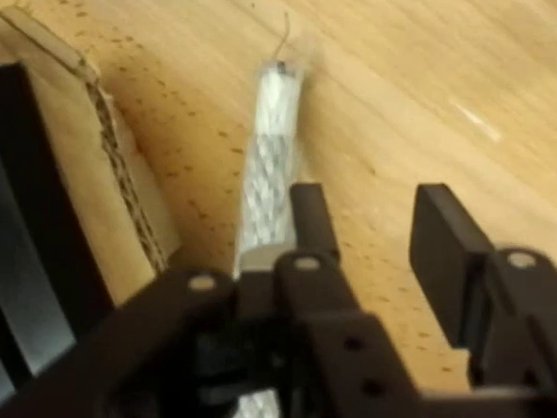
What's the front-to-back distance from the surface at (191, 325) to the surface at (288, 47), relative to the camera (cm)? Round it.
12 centimeters
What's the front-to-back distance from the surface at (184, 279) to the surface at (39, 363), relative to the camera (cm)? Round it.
9 centimeters
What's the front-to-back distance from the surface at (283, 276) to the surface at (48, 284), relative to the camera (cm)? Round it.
8 centimeters
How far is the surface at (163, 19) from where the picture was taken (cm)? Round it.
25 centimeters
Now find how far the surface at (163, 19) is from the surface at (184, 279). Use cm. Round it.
15 centimeters
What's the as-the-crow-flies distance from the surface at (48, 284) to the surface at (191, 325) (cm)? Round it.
11 centimeters
